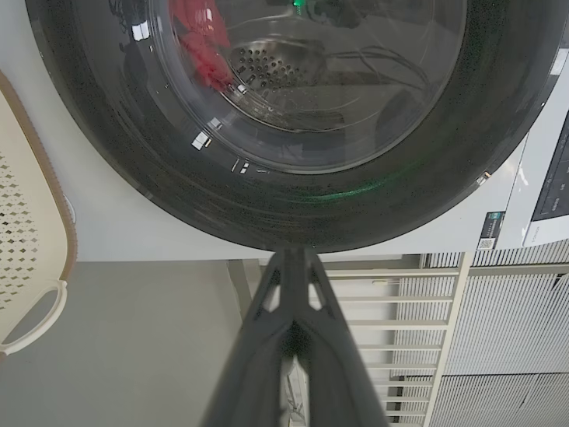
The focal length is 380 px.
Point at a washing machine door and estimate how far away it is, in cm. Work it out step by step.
Pixel: (80, 78)
Endpoints: (57, 87), (550, 87)
Apparent size = 550 - 57 = 493 px
Real size ≈ 47.3 cm
Distance = focal length · real size / apparent size = 380 · 47.3 / 493 = 36.5 cm
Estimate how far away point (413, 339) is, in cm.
211.5
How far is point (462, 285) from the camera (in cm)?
172.3
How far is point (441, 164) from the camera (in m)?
0.408
